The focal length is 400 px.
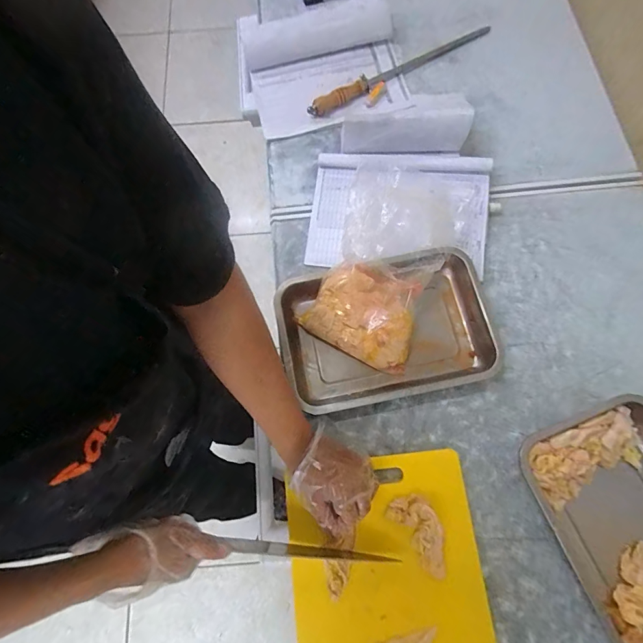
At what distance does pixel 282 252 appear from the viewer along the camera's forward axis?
27.34 inches

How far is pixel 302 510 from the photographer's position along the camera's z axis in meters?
0.54

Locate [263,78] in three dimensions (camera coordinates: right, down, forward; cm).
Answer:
(-12.0, -50.0, 81.7)

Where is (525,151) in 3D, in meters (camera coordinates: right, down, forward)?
(0.390, -0.327, 0.759)

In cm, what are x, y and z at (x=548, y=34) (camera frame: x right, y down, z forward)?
(49.1, -62.1, 85.6)

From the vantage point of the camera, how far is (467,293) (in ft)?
2.07

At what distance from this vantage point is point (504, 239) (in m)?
0.68

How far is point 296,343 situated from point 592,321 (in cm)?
47.7

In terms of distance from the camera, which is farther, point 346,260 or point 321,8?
point 321,8

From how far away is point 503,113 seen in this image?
2.646ft

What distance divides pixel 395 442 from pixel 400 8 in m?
0.92

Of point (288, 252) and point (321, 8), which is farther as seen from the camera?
point (321, 8)

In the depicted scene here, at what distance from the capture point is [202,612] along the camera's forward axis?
49.14 inches

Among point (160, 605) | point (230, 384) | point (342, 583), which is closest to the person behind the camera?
point (230, 384)

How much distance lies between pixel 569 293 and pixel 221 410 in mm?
643

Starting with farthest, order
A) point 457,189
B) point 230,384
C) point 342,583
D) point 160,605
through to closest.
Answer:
1. point 160,605
2. point 457,189
3. point 342,583
4. point 230,384

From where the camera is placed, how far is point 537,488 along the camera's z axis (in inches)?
20.83

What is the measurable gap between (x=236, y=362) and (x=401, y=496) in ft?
1.00

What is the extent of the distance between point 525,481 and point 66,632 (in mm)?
1444

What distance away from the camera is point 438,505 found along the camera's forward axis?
54.0 cm

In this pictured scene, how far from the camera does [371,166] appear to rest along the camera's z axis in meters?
0.70

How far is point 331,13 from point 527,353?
83.6 centimetres
